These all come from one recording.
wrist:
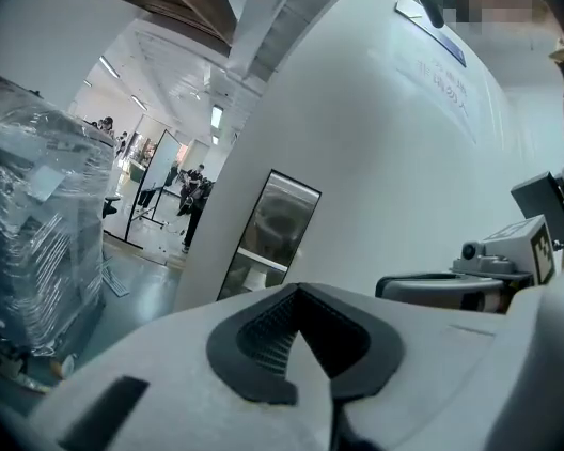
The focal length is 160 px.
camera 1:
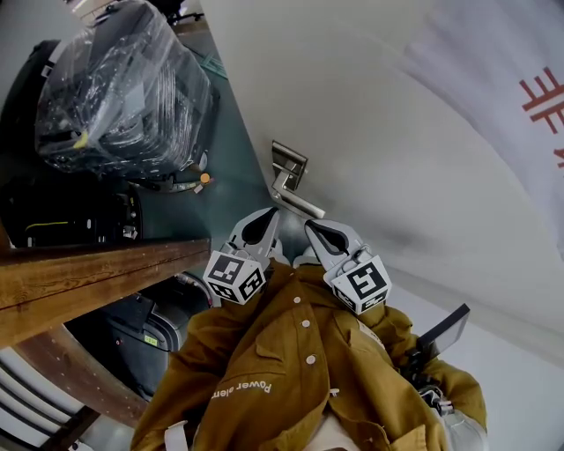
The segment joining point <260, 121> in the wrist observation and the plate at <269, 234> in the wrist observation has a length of 0.12 m.
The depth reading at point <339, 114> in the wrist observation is 0.16 m.
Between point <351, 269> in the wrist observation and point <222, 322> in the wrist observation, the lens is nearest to point <222, 322> in the wrist observation.
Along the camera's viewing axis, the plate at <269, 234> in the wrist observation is 0.16 m out.
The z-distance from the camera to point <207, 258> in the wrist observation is 0.16 m.
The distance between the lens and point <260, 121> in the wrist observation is 0.15 m.
